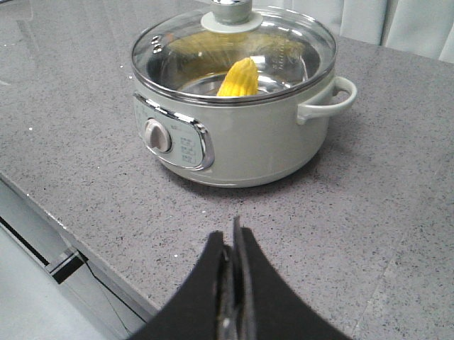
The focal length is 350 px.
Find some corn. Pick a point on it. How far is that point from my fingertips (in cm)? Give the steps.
Where the fingertips would meet: pixel (233, 257), depth ≈ 11.7 cm
Corn: pixel (240, 81), depth ≈ 43.9 cm
Ahead = object depth − fingertip depth = 43.9 − 11.7 = 32.2 cm
Right of the fingertips ≈ 1.6 cm
Down from the fingertips ≈ -13.2 cm
Distance = √(ahead² + right² + down²) = √(32.2² + 1.6² + (-13.2)²) = 34.8 cm
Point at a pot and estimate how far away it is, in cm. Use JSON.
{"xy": [246, 141], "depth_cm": 35.5}
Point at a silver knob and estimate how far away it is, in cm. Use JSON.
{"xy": [157, 136], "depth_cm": 37.4}
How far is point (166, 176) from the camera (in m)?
0.455
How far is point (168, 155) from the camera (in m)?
0.385
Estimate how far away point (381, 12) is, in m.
0.655
